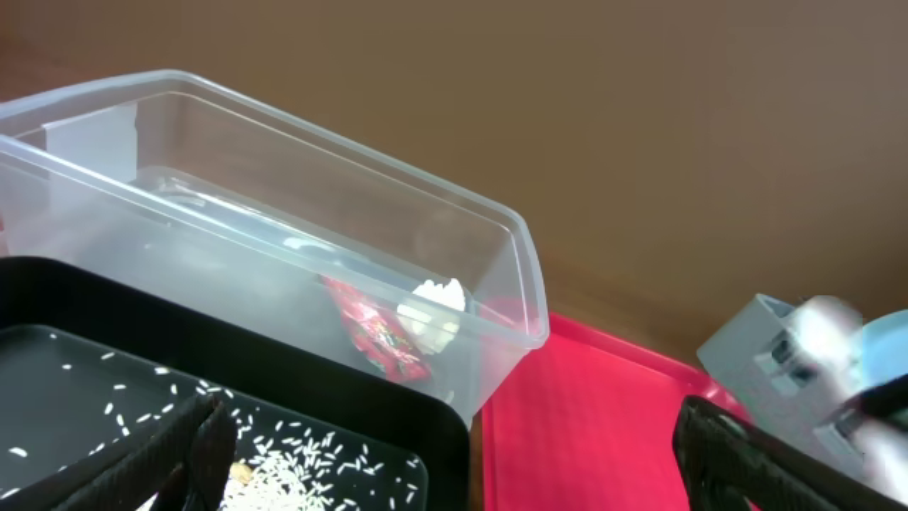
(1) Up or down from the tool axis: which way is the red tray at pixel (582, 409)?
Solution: down
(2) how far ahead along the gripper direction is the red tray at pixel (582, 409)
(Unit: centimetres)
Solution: 22.2
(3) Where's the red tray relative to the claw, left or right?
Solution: right
